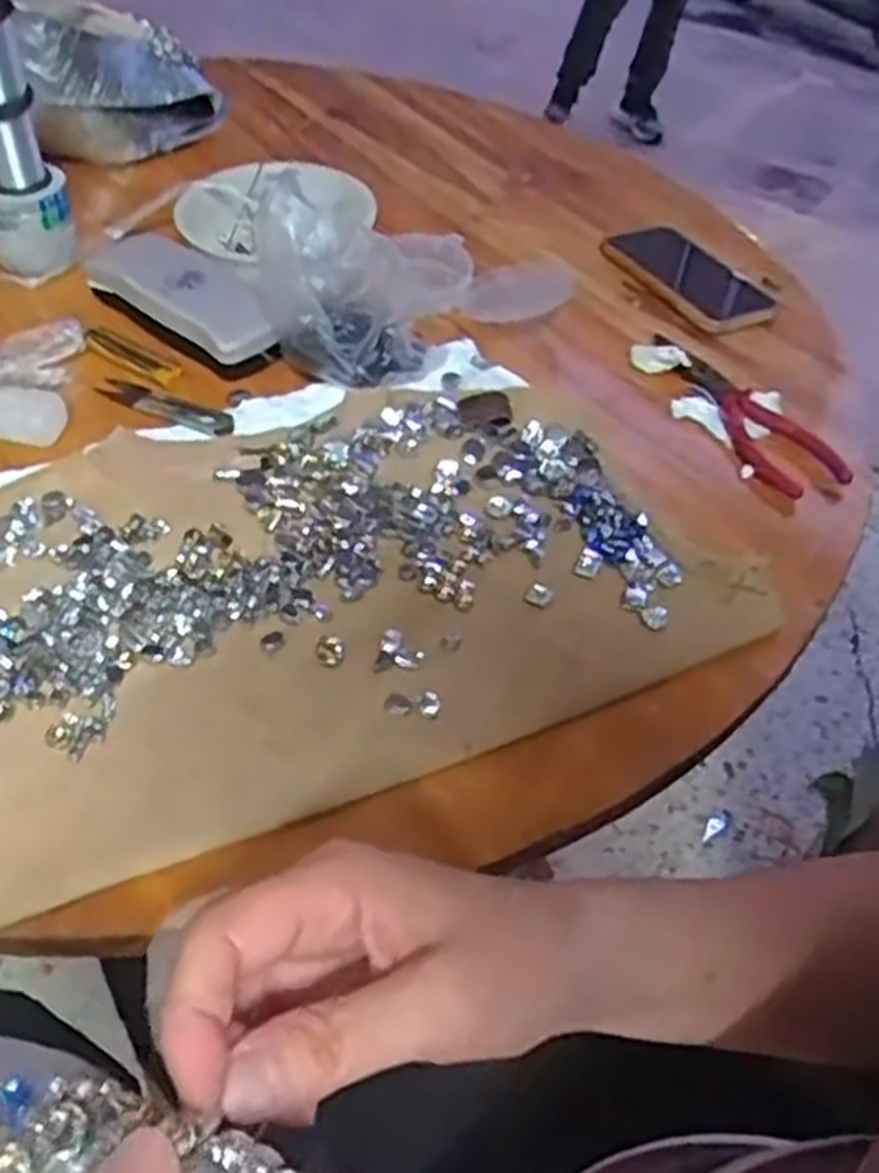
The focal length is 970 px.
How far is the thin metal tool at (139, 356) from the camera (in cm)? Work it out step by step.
Edge pixels: (85, 330), (177, 378)
Real size parallel to the image plane ≈ 6.9 cm
Apparent size = √((177 - 85)² + (378 - 330)²) = 104 px
Distance from the camera = focal length · real size / apparent size = 970 · 6.9 / 104 = 64.4 cm
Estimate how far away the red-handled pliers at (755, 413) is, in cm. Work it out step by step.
Edge pixels: (641, 345), (848, 485)
Real size parallel to the image plane ≈ 15.9 cm
Apparent size = √((848 - 641)² + (485 - 345)²) = 250 px
Distance from the camera = focal length · real size / apparent size = 970 · 15.9 / 250 = 61.7 cm
